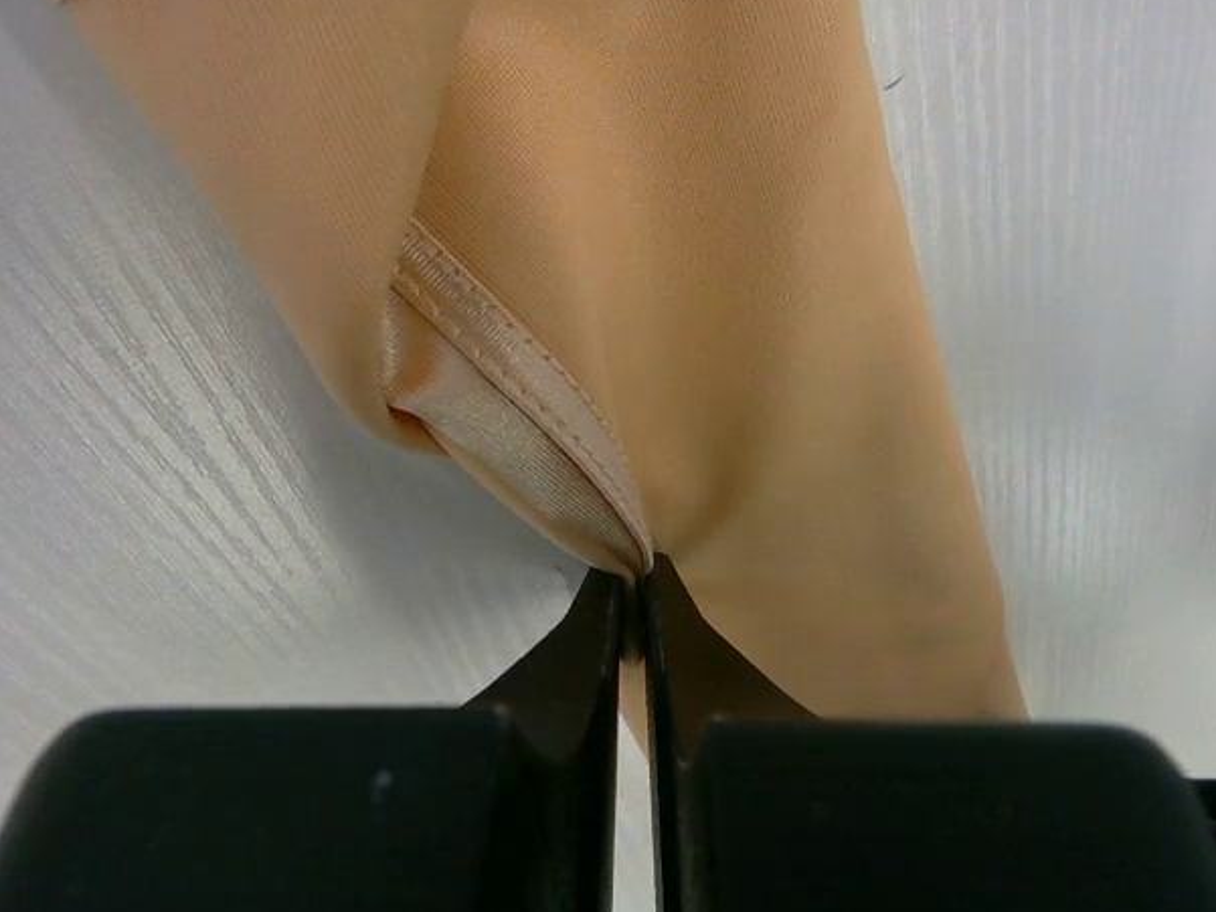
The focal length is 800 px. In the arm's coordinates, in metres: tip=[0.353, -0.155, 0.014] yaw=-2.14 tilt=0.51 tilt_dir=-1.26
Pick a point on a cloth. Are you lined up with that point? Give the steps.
Cloth: pixel (575, 237)
Where the gripper would land: (620, 558)
Error right in the image ~ -0.009 m
Error up in the image ~ 0.062 m
Image right, in the arm's axes = (cos(yaw), sin(yaw)) = (cos(-2.14), sin(-2.14)) = (-0.539, -0.842)
Image up, in the arm's axes = (-sin(yaw), cos(yaw)) = (0.842, -0.539)
Move = error right * image right + error up * image up = -0.009 * (-0.539, -0.842) + 0.062 * (0.842, -0.539) = (0.057, -0.026) m
Goal = tip + move = (0.353, -0.155) + (0.057, -0.026) = (0.410, -0.181) m
Distance to move = sqrt(0.057**2 + (-0.026)**2) = 0.063 m
Lined up (within 0.02 m)? 0.063 >= 0.02, so no
